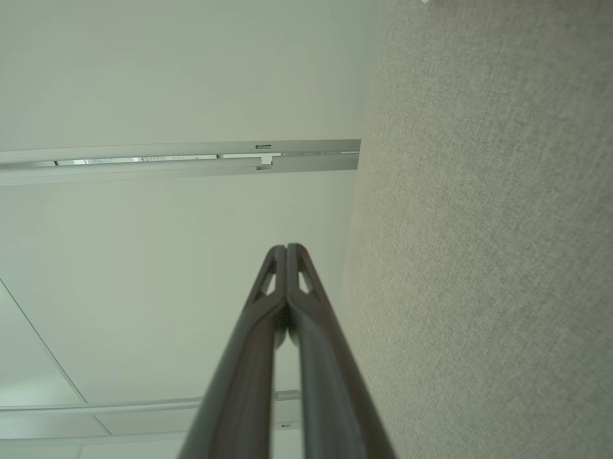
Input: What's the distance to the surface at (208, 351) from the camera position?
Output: 105.1 centimeters
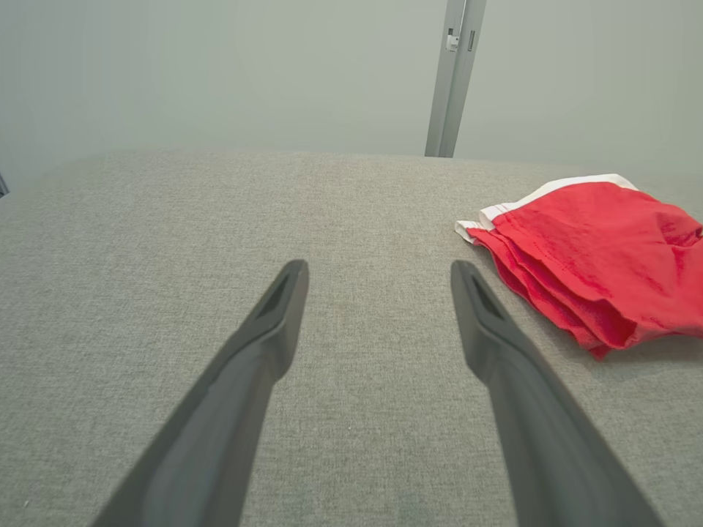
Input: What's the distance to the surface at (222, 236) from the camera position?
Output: 29.5 centimeters
